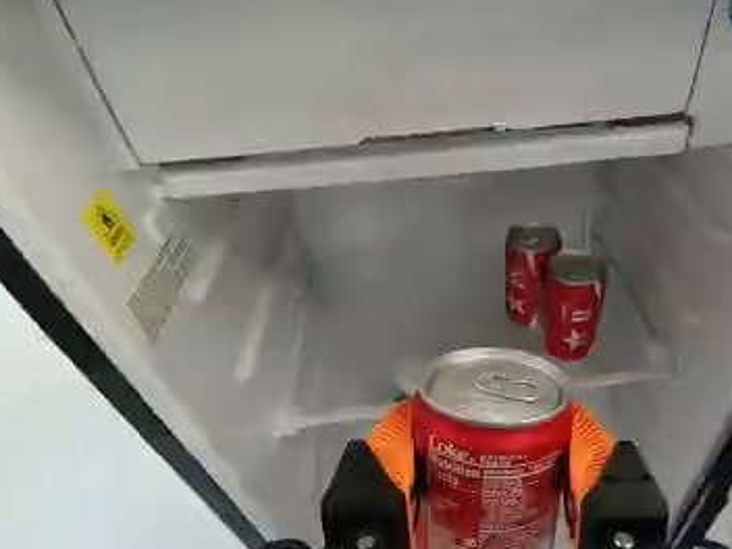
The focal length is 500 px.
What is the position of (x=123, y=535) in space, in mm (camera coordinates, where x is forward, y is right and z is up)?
(877, -389, -430)

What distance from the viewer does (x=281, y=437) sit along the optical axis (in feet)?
1.550

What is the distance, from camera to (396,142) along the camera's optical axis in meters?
0.314

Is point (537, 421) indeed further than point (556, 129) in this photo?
No

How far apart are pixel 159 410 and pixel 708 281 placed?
0.412m

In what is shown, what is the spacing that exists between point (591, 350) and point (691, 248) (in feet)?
0.503

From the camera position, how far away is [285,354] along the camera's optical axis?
1.700 ft

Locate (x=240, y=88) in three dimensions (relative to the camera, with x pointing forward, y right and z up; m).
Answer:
(0.290, -0.060, 0.092)

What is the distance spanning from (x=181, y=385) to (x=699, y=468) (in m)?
0.423

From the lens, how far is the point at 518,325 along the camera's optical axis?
520mm

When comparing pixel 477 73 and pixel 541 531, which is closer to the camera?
pixel 541 531

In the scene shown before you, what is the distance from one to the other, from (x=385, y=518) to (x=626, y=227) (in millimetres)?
495

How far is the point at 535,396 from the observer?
0.162 m

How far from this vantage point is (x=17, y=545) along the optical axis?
90.3 centimetres

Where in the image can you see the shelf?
(369, 412)

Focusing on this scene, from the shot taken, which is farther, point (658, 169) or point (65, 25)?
point (658, 169)

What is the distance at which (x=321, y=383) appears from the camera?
52.8 centimetres

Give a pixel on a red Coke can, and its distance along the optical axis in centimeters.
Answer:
(493, 518), 15.9 centimeters

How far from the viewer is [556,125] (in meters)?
0.308
